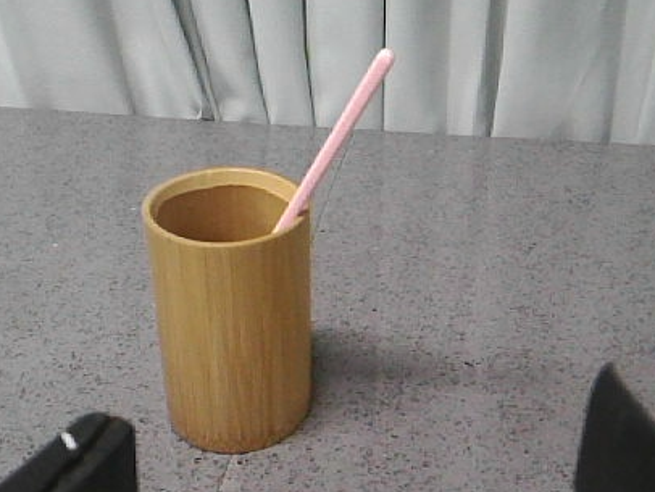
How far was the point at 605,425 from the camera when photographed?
0.10 meters

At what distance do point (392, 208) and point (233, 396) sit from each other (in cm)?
29.8

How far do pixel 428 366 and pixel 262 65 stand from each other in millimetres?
421

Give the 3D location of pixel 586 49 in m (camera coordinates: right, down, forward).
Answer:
(0.242, -0.183, 0.742)

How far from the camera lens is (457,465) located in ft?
1.37

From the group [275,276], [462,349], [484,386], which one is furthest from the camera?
[462,349]

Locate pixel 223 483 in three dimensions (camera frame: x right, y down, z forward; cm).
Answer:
(-5.3, 12.1, 40.8)

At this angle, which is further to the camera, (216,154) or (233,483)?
(216,154)

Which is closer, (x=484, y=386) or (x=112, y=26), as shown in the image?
(x=484, y=386)

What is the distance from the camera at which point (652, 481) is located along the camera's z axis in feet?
0.30

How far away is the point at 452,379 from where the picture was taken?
475 millimetres

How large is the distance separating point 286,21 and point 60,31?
23.4 cm

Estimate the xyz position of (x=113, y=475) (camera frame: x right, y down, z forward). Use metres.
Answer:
(-0.028, 0.030, 0.106)

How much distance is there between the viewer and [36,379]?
0.48 meters

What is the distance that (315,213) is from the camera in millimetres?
657

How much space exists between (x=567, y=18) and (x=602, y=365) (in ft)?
1.22

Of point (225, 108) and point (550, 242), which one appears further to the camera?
point (225, 108)

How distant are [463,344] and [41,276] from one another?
305 mm

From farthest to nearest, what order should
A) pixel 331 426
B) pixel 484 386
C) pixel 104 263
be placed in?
1. pixel 104 263
2. pixel 484 386
3. pixel 331 426

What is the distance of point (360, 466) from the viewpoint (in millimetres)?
417

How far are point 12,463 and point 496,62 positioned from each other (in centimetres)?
56.4

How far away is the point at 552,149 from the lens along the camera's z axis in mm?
764

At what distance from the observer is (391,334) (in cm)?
51.3
